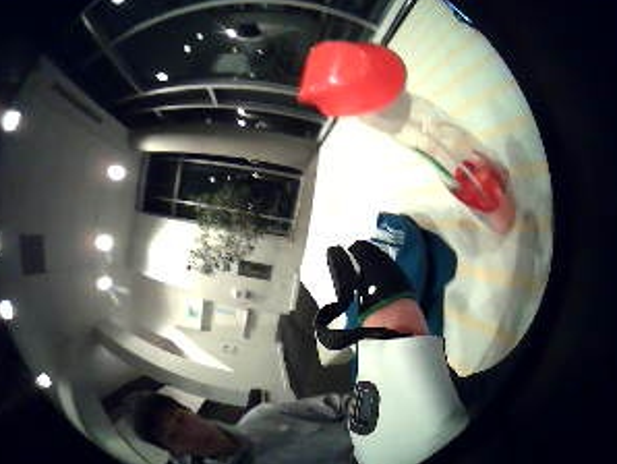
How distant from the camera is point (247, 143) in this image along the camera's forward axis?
2194 mm

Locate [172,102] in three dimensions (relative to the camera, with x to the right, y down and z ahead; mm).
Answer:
(-1965, -1980, 1374)

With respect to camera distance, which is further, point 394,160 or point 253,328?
point 253,328

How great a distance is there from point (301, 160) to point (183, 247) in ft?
9.654

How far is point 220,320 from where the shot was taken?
297.7 cm

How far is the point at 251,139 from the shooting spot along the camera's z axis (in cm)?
219.0

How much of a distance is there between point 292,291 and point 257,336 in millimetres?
1382

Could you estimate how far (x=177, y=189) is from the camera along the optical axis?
8.801 feet

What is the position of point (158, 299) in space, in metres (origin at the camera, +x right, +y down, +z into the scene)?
(-3.350, 1.669, 2.519)

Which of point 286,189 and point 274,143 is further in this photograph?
point 286,189

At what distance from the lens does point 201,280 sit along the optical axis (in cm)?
281.4

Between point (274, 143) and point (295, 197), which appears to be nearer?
point (274, 143)

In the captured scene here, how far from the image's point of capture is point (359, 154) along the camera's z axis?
51.6 cm

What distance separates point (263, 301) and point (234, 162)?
3.104 meters

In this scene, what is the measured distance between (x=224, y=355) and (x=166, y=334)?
1.537 metres

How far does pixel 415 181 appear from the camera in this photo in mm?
286

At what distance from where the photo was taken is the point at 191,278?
107.90 inches

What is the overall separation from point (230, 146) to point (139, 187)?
8.450ft

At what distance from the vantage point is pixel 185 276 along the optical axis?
106.15 inches

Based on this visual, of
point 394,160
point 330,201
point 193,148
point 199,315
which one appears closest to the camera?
point 394,160

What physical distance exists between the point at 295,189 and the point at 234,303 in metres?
2.828

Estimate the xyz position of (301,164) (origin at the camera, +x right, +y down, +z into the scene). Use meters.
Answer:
(-0.102, -1.187, 2.690)

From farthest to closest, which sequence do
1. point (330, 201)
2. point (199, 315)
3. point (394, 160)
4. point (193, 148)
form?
1. point (199, 315)
2. point (193, 148)
3. point (330, 201)
4. point (394, 160)
